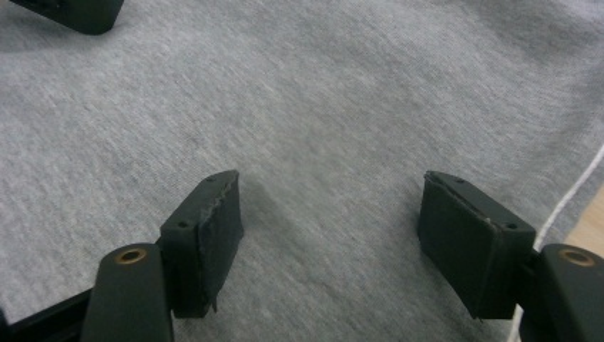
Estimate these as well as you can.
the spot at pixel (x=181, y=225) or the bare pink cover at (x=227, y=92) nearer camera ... Not in this picture.
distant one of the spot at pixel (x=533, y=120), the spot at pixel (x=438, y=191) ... The spot at pixel (x=533, y=120).
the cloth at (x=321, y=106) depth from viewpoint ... 112mm.
